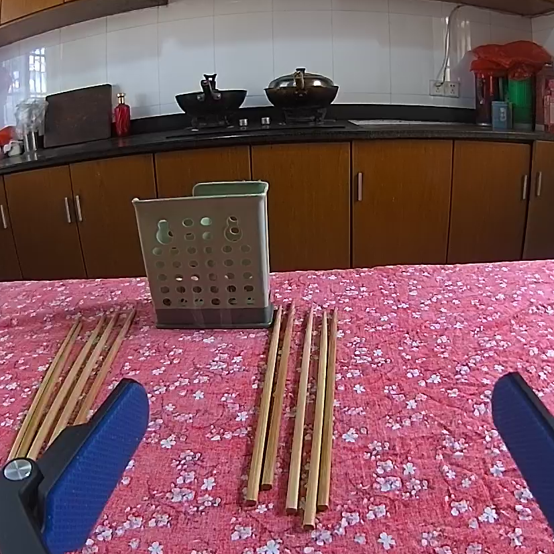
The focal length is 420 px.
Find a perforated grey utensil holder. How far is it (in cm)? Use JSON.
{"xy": [204, 244], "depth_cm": 38.7}
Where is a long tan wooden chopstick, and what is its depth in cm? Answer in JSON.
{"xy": [275, 332], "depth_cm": 40.5}
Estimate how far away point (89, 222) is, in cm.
149.0
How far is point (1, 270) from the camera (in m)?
1.516
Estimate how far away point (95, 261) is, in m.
1.549
